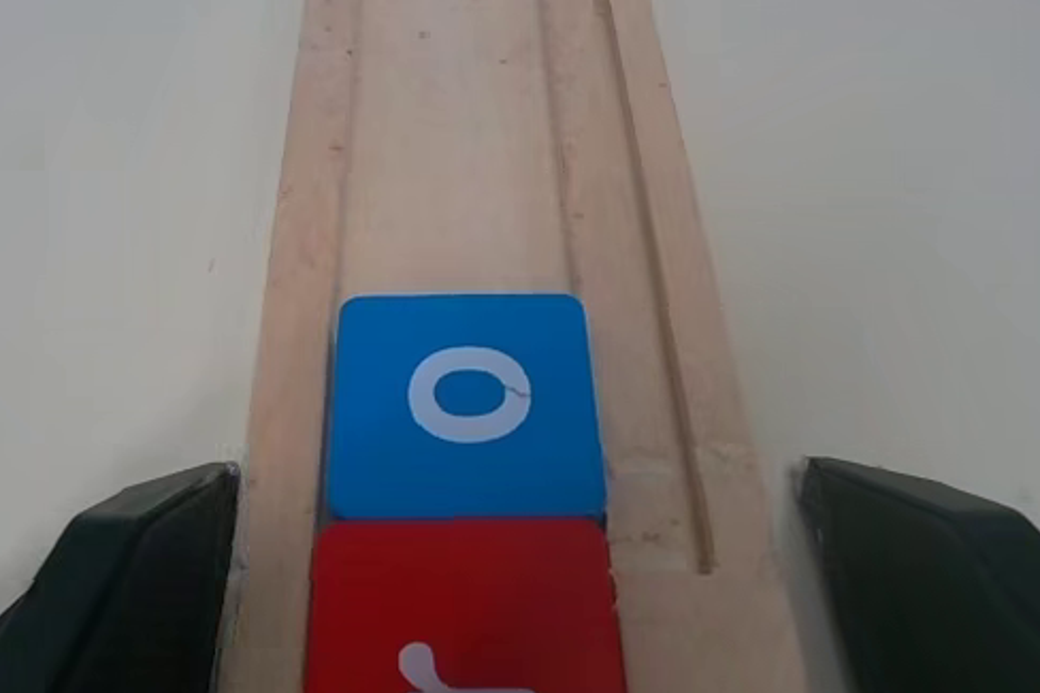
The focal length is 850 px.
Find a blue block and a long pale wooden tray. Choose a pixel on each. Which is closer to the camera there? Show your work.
Blue block: at (461, 397), depth ≈ 9.8 cm
Long pale wooden tray: at (484, 137), depth ≈ 13.7 cm
Compare the depths: 9.8 < 13.7
Closer to the camera: blue block
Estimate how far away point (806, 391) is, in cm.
11.5
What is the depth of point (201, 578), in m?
0.086
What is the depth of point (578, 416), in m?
0.097
